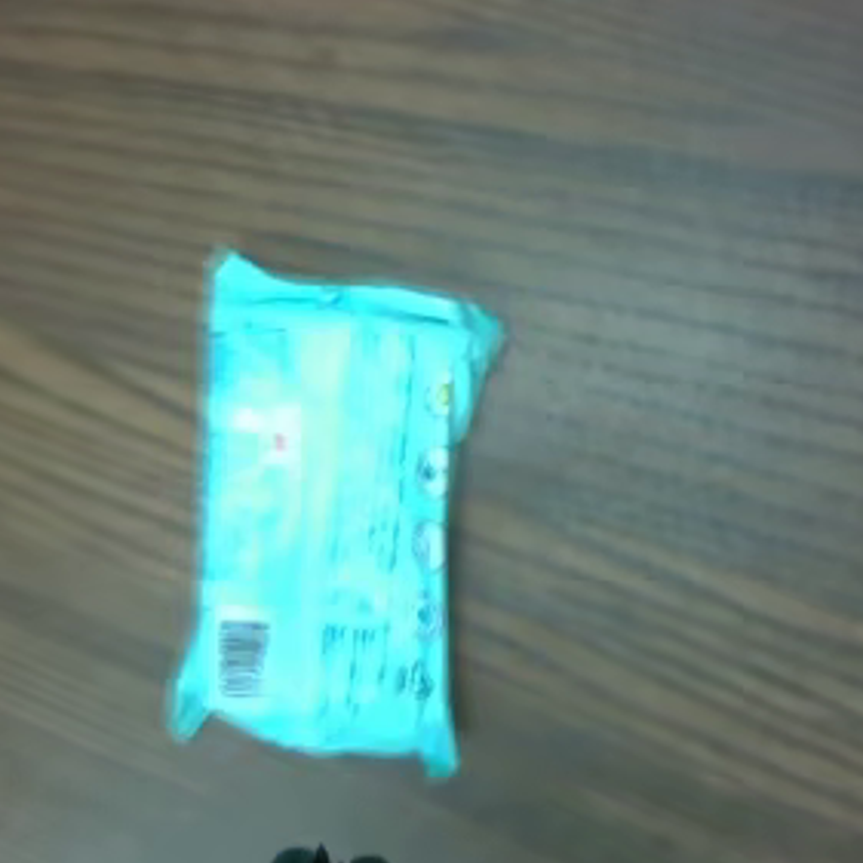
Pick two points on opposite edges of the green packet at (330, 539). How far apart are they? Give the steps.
True size ≈ 12.2 cm
Edge pixels: (308, 752), (358, 288)
Apparent size = √((358 - 308)² + (752 - 288)²) = 467 px
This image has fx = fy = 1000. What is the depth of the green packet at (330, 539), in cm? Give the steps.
Depth = focal length × true size / apparent size = 1000 × 12.2 / 467 = 26.1 cm
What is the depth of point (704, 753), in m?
0.267
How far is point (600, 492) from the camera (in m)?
0.269
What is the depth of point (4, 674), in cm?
29.3
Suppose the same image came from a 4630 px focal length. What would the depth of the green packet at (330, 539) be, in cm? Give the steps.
Depth = focal length × true size / apparent size = 4630 × 12.2 / 467 = 121.0 cm
